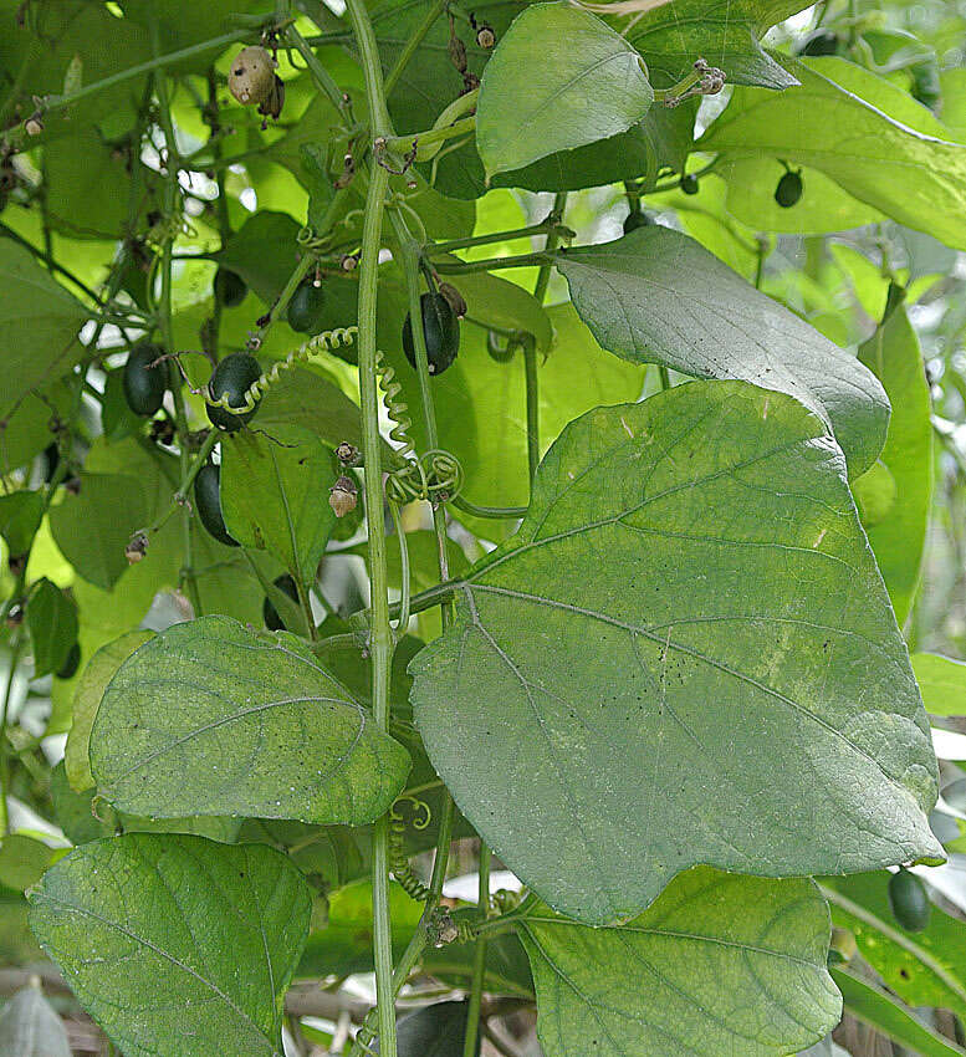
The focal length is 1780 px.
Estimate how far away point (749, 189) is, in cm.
45.1
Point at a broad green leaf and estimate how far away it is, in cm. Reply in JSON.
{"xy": [683, 662], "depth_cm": 27.6}
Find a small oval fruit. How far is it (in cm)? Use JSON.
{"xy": [434, 333], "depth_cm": 33.6}
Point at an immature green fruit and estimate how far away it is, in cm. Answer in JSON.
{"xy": [211, 503], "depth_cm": 35.6}
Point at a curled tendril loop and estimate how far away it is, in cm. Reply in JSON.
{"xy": [285, 364], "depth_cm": 32.2}
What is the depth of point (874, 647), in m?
0.269
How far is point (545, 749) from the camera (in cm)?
27.1
